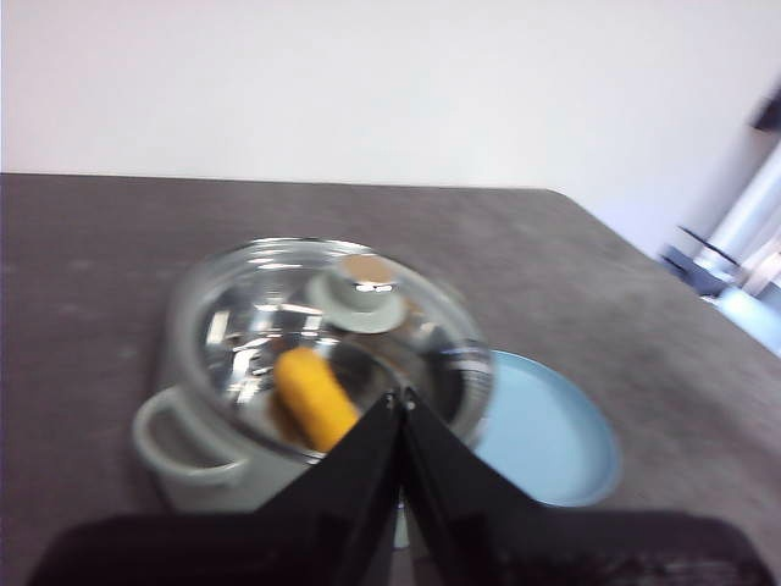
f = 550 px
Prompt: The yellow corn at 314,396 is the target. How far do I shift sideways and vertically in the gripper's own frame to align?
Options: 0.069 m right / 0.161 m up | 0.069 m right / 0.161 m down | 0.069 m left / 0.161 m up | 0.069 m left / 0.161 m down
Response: 0.069 m left / 0.161 m down

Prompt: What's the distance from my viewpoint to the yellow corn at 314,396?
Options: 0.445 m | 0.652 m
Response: 0.445 m

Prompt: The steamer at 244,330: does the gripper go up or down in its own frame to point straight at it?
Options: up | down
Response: down

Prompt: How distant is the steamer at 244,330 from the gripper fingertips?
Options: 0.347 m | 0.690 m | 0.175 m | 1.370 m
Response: 0.347 m

